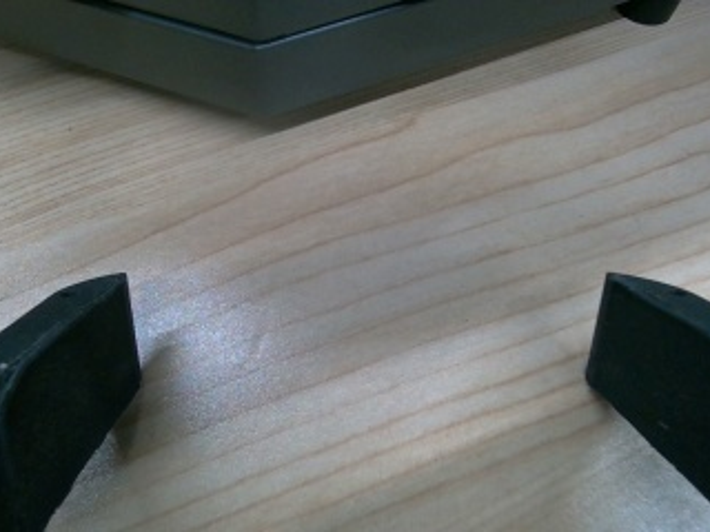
From the lens, the surface at <249, 134> is about 15.7 cm away.
In camera coordinates, the surface at <89, 455> has a depth of 7.5 cm.
The surface at <331, 389> is at a depth of 12.0 cm.
From the surface at <331, 389> to the surface at <478, 233> it is 6.2 cm.
In the depth comparison of the surface at <440, 459> and the surface at <278, 222>, the closer one is the surface at <440, 459>.
The surface at <478, 233> sits 14.3 cm from the camera.
The camera is separated from the surface at <180, 420> by 11.4 cm.
